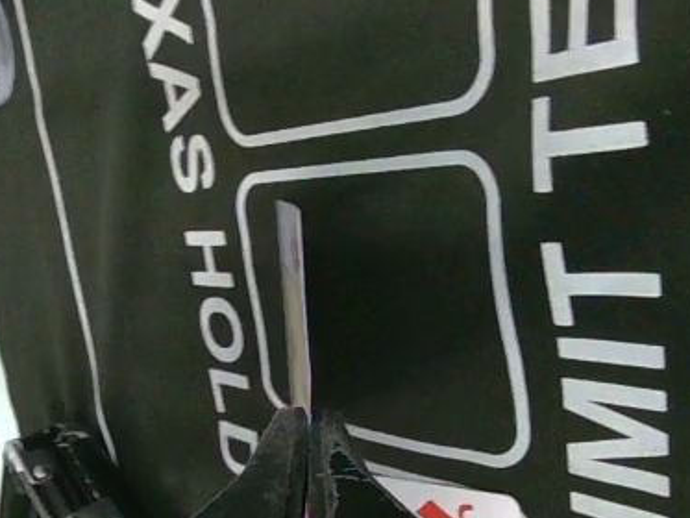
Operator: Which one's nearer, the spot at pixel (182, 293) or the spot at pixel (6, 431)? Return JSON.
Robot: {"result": "spot at pixel (182, 293)"}
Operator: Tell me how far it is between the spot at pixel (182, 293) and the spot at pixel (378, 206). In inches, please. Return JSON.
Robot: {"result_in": 4.0}
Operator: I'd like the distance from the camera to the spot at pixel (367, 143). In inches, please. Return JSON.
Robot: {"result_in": 7.4}
